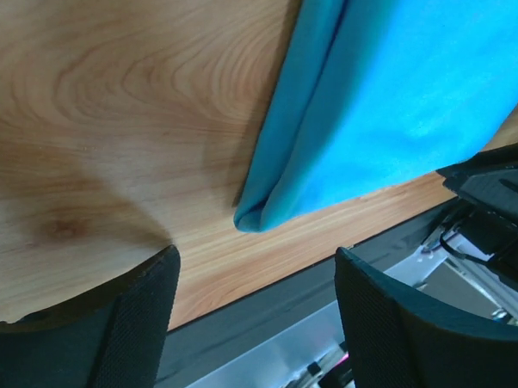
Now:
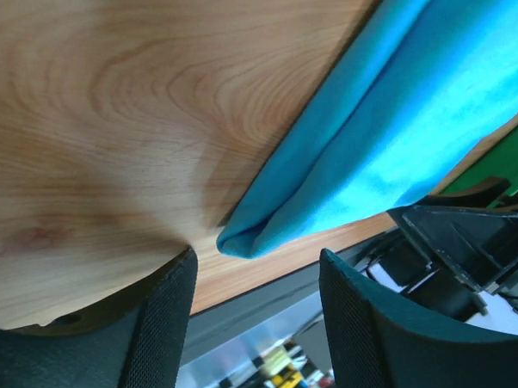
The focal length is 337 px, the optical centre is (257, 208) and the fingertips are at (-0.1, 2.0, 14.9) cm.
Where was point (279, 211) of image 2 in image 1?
[277, 184]
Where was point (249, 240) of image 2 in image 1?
[258, 215]
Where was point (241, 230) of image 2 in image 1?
[250, 207]
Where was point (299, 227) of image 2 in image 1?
[296, 199]
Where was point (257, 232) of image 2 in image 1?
[262, 207]
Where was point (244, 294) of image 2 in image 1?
[299, 273]
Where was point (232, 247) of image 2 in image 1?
[246, 224]
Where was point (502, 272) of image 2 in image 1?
out of view
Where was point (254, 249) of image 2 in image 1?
[262, 223]
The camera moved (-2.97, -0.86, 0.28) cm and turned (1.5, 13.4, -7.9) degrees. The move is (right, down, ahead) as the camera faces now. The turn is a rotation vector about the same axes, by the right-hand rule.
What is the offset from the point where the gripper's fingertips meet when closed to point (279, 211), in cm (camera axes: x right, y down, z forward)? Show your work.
Same point in image 1: (277, 184)
Lens distortion: small
With the camera's turn undone = (277, 184) rotated by (-1.5, -13.4, 7.9) degrees = (200, 190)
Disparity in x = 200 - 279 = -79 px
Pixels from centre = 200 - 257 = -57 px
Depth = (focal length × move right - pixels from centre × move ahead) / disparity = (337 × (-2.97) - (-57) × 0.28) / (-79) = (-1000.89 - (-15.96)) / (-79) = -984.93 / (-79) = 12.5 cm
Right of the camera = (x - centre x) × depth / focal length = (279 - 257) × 12.5 / 337 = 0.8 cm
Down from the camera = (y - centre y) × depth / focal length = (211 - 208) × 12.5 / 337 = 0.1 cm
Offset = (right, down, depth) - fingertips = (0.8, 0.1, 12.5) - (-0.1, 2.0, 14.9) = (0.9, -1.9, -2.4) cm
Between the fingers? no
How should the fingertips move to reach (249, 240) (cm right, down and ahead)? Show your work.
Same point in image 1: (258, 215)
Lens distortion: small
With the camera's turn undone = (258, 215) rotated by (-1.5, -13.4, 7.9) degrees = (176, 219)
Disparity in x = 176 - 249 = -73 px
Pixels from centre = 176 - 257 = -81 px
Depth = (focal length × move right - pixels from centre × move ahead) / disparity = (337 × (-2.97) - (-81) × 0.28) / (-73) = (-1000.89 - (-22.68)) / (-73) = -978.21 / (-73) = 13.4 cm
Right of the camera = (x - centre x) × depth / focal length = (249 - 257) × 13.4 / 337 = -0.3 cm
Down from the camera = (y - centre y) × depth / focal length = (240 - 208) × 13.4 / 337 = 1.3 cm
Offset = (right, down, depth) - fingertips = (-0.3, 1.3, 13.4) - (-0.1, 2.0, 14.9) = (-0.2, -0.7, -1.5) cm
Between the fingers? maybe
